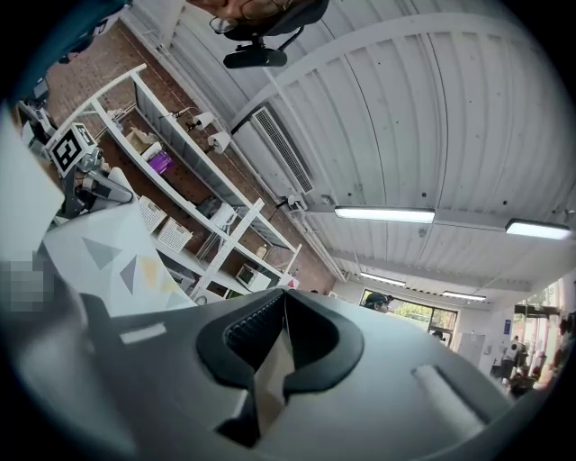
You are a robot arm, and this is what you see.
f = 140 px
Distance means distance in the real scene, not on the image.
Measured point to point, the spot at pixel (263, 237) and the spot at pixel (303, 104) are 2.0m apart.
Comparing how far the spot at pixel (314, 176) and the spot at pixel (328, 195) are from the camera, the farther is the spot at pixel (314, 176).
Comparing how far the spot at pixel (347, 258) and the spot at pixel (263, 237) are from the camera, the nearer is the spot at pixel (263, 237).
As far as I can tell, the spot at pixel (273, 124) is 1.3m from the camera.
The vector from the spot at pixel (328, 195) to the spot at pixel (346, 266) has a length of 3.6m.
